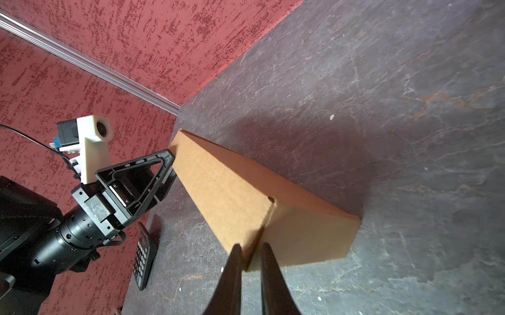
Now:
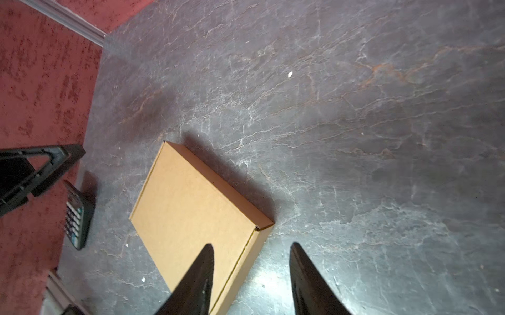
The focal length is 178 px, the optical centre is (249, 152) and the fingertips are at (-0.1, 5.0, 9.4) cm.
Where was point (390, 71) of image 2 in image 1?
[447, 100]
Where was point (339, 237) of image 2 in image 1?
[420, 301]
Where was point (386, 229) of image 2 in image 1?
[493, 295]
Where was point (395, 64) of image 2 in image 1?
[452, 93]
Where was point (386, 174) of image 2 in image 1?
[472, 217]
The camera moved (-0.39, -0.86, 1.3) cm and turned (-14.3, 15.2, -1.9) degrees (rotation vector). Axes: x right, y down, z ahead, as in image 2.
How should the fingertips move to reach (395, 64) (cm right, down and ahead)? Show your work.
Same point in image 1: (452, 93)
Lens distortion: small
With the camera's turn undone = (452, 93) rotated by (14.3, -15.2, 1.9) degrees = (382, 64)
Disparity in x = 382 − 395 = -13 px
Pixels from centre = 382 − 249 = 133 px
Depth = (focal length × move right − pixels from centre × move ahead) ÷ disparity = (178 × (-0.39) − 133 × 1.3) ÷ (-13) = (-69.42 − 172.9) ÷ (-13) = -242.32 ÷ (-13) = 18.6 cm
Right of the camera ≈ 15.3 cm
Down from the camera ≈ -8.7 cm
From the fingertips = (right, down, depth) − fingertips = (15.3, -8.7, 18.6) − (-0.1, 5.0, 9.4) = (15.4, -13.7, 9.2) cm
Between the fingers? no
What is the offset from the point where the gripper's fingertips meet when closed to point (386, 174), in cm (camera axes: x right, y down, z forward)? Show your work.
Same point in image 1: (472, 217)
Lens distortion: small, but non-square pixels can throw off triangulation
Depth ≈ 16.7 cm
Right of the camera ≈ 12.9 cm
Down from the camera ≈ 1.9 cm
From the fingertips = (right, down, depth) − fingertips = (12.9, 1.9, 16.7) − (-0.1, 5.0, 9.4) = (13.0, -3.1, 7.3) cm
Between the fingers? no
